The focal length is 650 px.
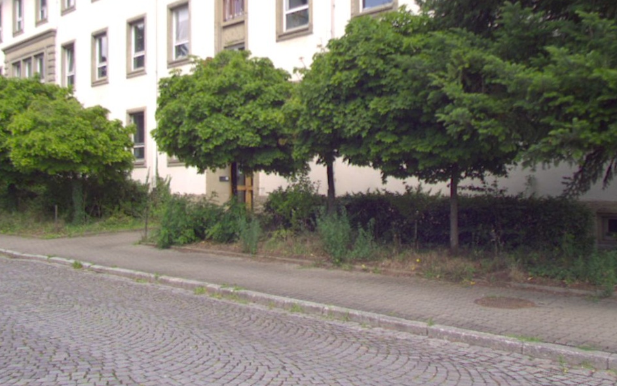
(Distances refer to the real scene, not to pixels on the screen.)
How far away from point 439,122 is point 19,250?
11292 mm

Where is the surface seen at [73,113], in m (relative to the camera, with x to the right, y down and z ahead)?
(-7.20, -2.36, 19.76)

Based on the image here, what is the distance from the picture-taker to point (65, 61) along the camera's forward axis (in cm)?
2955

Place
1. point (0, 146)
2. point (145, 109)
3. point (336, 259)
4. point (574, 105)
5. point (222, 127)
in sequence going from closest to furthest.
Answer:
point (574, 105), point (336, 259), point (222, 127), point (0, 146), point (145, 109)

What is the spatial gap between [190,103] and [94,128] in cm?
697

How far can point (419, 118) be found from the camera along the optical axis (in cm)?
991

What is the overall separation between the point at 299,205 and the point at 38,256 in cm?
605

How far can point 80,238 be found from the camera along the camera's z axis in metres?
18.5

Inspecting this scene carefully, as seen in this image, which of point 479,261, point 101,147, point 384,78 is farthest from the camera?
point 101,147

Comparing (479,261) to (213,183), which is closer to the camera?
(479,261)

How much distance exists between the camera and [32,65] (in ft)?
105

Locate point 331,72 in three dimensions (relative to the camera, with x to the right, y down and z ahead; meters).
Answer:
(0.36, -1.90, 10.53)

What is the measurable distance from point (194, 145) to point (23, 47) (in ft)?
74.1

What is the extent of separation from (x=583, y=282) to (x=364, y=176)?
28.7 feet

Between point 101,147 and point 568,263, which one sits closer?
point 568,263

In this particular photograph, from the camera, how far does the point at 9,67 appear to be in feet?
110

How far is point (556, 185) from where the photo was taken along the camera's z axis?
13.3 meters

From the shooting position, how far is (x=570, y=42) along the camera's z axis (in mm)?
6611

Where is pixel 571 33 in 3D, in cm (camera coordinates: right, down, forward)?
(299, -176, 749)

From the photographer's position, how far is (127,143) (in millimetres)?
20447

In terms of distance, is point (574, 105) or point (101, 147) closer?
point (574, 105)

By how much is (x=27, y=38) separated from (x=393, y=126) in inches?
1073

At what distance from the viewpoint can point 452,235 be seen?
13474mm
